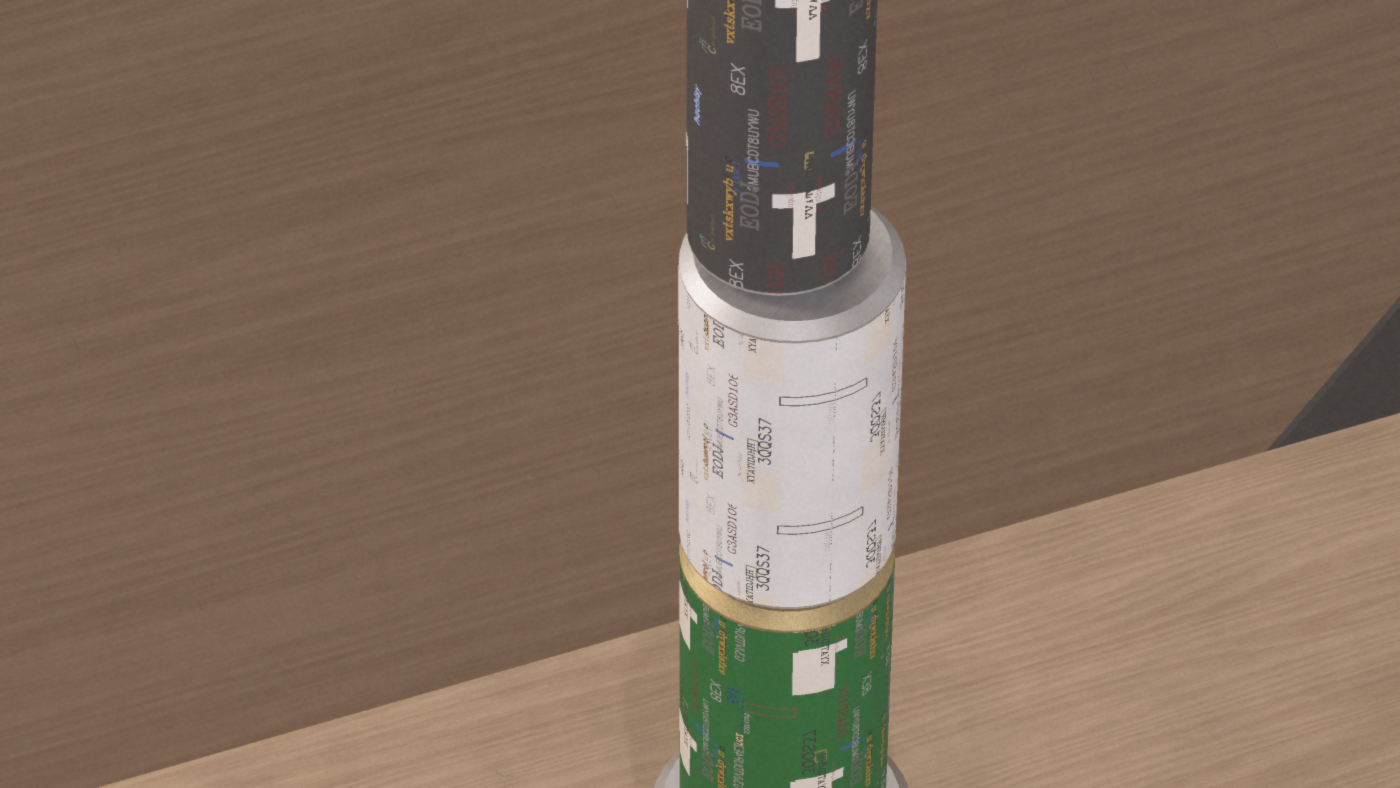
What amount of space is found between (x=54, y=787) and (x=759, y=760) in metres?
1.305

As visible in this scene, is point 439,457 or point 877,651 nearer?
point 877,651

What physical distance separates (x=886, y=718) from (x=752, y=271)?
0.694ft

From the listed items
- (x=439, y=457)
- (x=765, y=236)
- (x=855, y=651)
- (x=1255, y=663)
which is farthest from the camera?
(x=439, y=457)

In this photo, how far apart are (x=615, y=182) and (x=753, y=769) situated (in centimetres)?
159.7

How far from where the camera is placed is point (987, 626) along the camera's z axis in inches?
74.31

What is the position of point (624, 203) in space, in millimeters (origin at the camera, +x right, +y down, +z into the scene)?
(-45, -113, 3292)

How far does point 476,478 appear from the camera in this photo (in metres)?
3.134

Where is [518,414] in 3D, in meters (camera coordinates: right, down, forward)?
(-0.103, 0.012, 3.170)

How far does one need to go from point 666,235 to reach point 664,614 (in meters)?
0.301

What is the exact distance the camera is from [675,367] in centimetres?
319.6

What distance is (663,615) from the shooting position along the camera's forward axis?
3061 millimetres

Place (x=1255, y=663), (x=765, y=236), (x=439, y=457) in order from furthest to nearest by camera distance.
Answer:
(x=439, y=457) > (x=1255, y=663) > (x=765, y=236)

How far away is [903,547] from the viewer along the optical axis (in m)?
3.098

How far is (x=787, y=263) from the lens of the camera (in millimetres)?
1586

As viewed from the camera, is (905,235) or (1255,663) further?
(905,235)

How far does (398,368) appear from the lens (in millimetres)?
3195

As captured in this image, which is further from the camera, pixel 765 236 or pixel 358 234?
pixel 358 234

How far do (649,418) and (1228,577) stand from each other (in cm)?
128.2

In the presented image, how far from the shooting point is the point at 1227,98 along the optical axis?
11.015 feet

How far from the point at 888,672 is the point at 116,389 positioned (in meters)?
1.508

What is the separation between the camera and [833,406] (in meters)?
1.616

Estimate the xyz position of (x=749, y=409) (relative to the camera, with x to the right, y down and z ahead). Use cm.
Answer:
(1.4, 0.4, 161.7)
